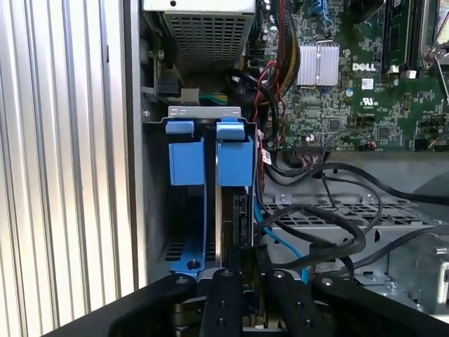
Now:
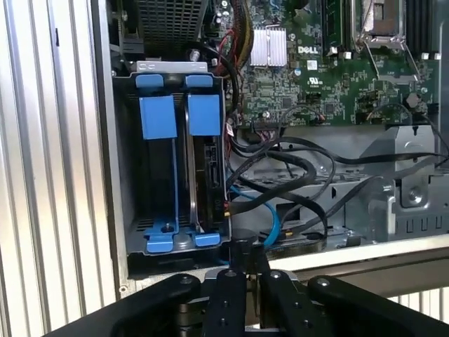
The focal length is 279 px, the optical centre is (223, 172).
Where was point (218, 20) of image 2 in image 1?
[264, 37]
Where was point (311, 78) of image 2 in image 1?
[364, 99]
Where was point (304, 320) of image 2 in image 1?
on the gripper
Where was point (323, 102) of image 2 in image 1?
[377, 126]
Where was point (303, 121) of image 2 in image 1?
[351, 146]
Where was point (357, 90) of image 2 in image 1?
[420, 112]
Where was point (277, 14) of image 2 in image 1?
[331, 27]
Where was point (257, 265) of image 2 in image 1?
on the gripper
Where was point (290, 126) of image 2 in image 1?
[336, 151]
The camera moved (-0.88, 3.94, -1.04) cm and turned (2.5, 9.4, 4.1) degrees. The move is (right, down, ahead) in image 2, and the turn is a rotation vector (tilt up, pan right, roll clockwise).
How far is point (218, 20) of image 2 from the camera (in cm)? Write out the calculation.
Same point in image 1: (264, 37)
Lens distortion: small
Without the rotation = (264, 37) rotated by (-2.5, -9.4, -4.1) degrees = (209, 52)
Disparity in y = 52 − 20 = 32 px
Pixels from centre = 52 − 172 = -120 px
Depth = (focal length × move down − pixels from centre × move ahead) ÷ disparity = (279 × 3.94 − (-120) × (-1.04)) ÷ 32 = (1099.26 − 124.8) ÷ 32 = 974.46 ÷ 32 = 30.5 cm
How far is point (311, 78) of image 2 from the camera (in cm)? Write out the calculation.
Same point in image 1: (364, 99)
Lens distortion: small
Without the rotation = (364, 99) rotated by (-2.5, -9.4, -4.1) degrees = (305, 108)
Disparity in y = 108 − 78 = 30 px
Pixels from centre = 108 − 172 = -64 px
Depth = (focal length × move down − pixels from centre × move ahead) ÷ disparity = (279 × 3.94 − (-64) × (-1.04)) ÷ 30 = (1099.26 − 66.56) ÷ 30 = 1032.7 ÷ 30 = 34.4 cm
